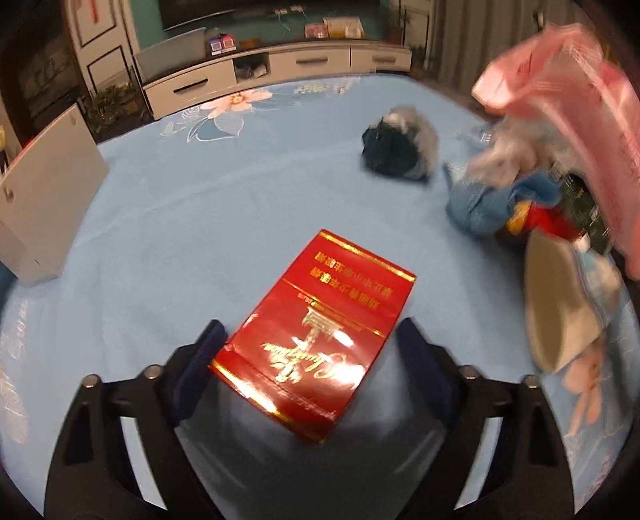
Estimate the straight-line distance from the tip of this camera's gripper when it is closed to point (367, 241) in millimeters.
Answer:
61

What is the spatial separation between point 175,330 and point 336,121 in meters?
0.257

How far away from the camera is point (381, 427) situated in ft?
0.296

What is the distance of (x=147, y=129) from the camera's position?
293 mm

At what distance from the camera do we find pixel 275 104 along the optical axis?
0.287 meters

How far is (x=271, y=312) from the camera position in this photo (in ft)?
0.335

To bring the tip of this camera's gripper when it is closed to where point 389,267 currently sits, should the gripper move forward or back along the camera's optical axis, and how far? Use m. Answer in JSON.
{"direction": "back", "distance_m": 0.018}

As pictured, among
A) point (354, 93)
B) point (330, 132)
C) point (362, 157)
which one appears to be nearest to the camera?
point (362, 157)

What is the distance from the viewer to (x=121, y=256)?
6.07 inches

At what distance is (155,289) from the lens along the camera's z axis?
0.137 m

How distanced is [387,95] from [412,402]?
15.31 inches

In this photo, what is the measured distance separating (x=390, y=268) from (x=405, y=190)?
93 mm

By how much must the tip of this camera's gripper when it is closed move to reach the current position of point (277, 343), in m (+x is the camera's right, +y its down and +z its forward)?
(-0.013, 0.000, -0.036)

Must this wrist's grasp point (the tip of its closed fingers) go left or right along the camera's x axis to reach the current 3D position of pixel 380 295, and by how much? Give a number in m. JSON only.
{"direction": "right", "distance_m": 0.031}

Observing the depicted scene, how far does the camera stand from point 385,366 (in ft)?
0.352

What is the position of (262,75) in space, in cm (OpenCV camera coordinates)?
(-31.8, -123.2, 130.6)

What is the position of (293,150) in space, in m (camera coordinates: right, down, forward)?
(-0.015, -0.099, 0.213)

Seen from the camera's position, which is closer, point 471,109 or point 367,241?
point 367,241

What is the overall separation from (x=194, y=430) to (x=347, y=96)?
396 mm

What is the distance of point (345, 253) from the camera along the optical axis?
0.388 feet

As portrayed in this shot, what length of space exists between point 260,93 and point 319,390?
39.8cm

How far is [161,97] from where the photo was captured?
43.04 inches

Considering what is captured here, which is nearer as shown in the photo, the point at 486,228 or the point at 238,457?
the point at 238,457

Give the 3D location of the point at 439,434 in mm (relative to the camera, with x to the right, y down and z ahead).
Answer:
(63, 86, 83)

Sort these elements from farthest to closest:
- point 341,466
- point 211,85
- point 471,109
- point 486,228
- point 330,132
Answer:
point 471,109 → point 211,85 → point 330,132 → point 486,228 → point 341,466

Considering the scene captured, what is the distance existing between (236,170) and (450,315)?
0.648ft

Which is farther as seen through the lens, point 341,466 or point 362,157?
point 362,157
